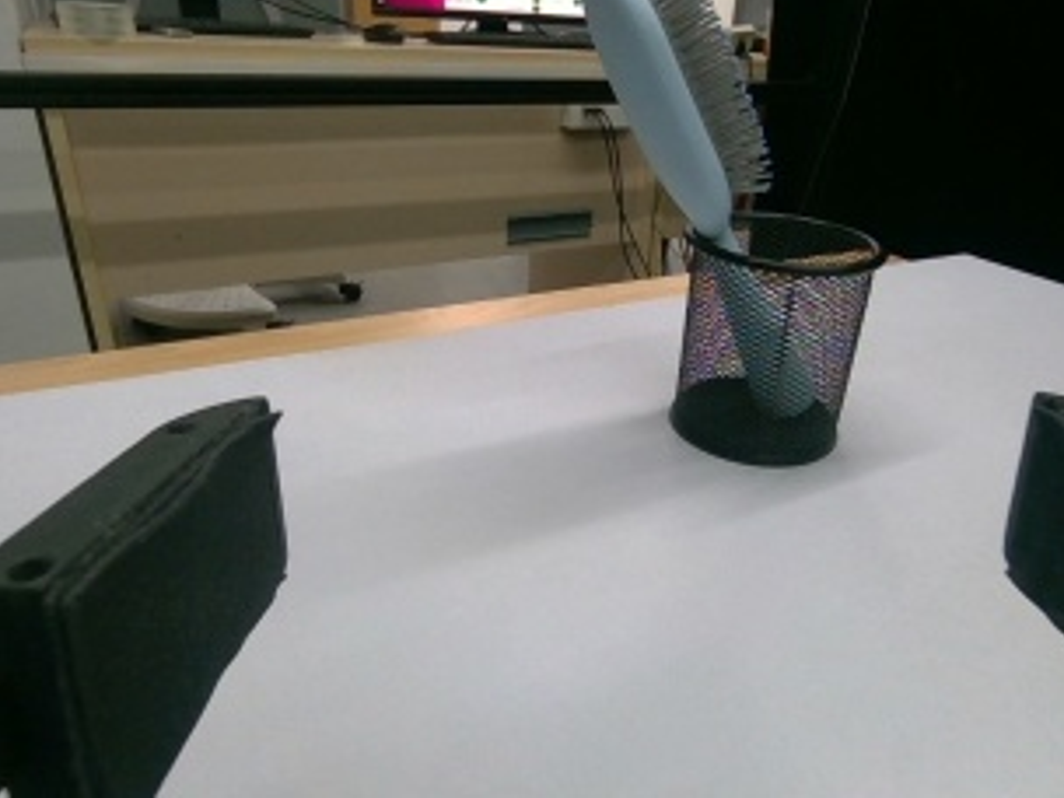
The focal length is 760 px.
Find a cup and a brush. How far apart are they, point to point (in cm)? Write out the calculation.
Cup: at (778, 295), depth ≈ 31.6 cm
Brush: at (659, 36), depth ≈ 26.9 cm
Difference across the image ≈ 10.3 cm
Depth difference = 31.6 - 26.9 = 4.7 cm
Straight-line distance = sqrt(difference across the image^2 + depth difference^2) = sqrt(10.3^2 + 4.7^2) = 11.3 cm
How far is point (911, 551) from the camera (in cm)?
29.8
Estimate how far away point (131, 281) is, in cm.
133.1
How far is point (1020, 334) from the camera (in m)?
0.53
